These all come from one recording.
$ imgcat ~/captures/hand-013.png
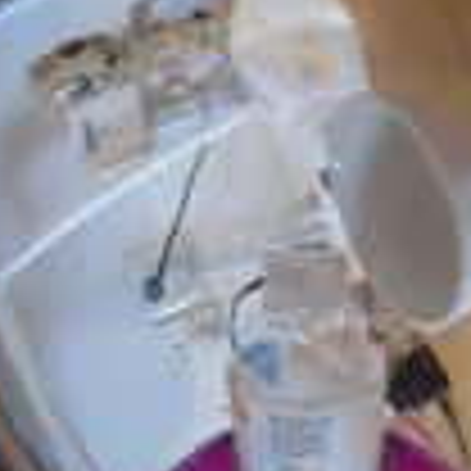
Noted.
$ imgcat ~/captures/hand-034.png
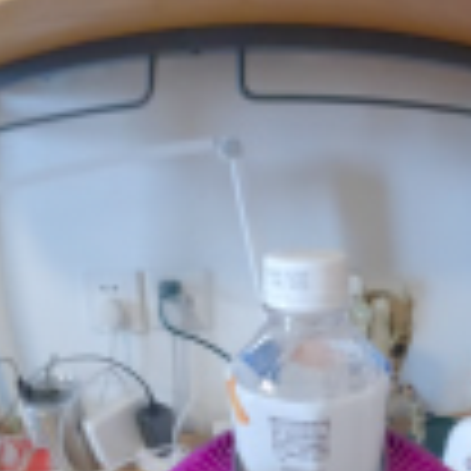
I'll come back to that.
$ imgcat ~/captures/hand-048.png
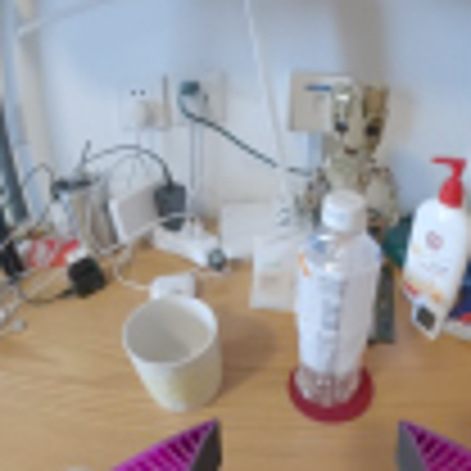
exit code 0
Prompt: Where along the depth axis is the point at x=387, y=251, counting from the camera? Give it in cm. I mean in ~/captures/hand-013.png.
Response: Looks like 16.5 centimeters.

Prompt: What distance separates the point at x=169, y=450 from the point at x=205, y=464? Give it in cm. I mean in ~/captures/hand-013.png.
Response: roughly 45.3 centimeters

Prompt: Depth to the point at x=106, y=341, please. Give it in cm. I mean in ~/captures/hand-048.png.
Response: 44.8 centimeters from the camera.

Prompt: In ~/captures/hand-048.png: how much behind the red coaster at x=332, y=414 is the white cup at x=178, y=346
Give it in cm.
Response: 6.8 centimeters.

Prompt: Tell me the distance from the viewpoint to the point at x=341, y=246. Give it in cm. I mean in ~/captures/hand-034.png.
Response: The point at x=341, y=246 sits about 48.2 centimeters away.

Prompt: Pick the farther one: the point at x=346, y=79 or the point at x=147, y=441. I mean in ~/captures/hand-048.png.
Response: Probably the point at x=346, y=79.

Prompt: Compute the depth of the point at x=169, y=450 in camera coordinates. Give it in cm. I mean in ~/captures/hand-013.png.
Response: About 49.0 centimeters from the camera.

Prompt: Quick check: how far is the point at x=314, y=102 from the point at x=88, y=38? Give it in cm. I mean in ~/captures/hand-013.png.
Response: Straight line: 21.0 centimeters.

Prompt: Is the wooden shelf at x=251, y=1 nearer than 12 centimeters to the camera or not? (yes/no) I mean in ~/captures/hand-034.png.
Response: No.

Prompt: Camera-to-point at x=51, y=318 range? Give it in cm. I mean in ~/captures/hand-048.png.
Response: It's 48.9 centimeters away.

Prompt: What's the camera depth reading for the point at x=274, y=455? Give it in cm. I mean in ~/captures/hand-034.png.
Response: 9.4 centimeters, roughly.

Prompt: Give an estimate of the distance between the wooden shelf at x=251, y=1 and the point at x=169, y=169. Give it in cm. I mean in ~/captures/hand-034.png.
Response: Roughly 24.7 centimeters.

